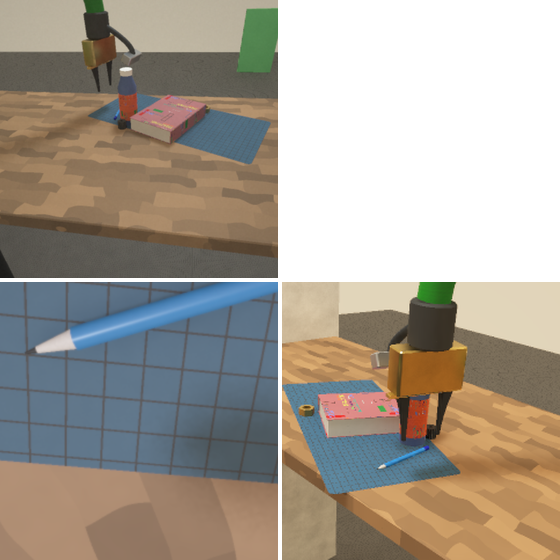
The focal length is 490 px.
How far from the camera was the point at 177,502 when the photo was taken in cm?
18.0

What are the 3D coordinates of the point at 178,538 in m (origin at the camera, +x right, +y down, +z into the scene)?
(0.015, 0.044, 0.188)

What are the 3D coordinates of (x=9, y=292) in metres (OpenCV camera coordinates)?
(-0.038, -0.038, 0.147)

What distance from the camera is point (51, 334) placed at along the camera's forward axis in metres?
0.152

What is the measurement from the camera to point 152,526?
18.6 cm

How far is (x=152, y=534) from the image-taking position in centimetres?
18.8

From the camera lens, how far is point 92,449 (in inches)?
6.73

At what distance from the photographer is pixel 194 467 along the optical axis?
0.172 metres

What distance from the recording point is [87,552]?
0.194 m

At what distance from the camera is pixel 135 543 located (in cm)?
19.0

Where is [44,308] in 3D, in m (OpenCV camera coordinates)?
(-0.028, -0.034, 0.148)

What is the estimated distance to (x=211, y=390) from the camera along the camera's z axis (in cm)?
15.8
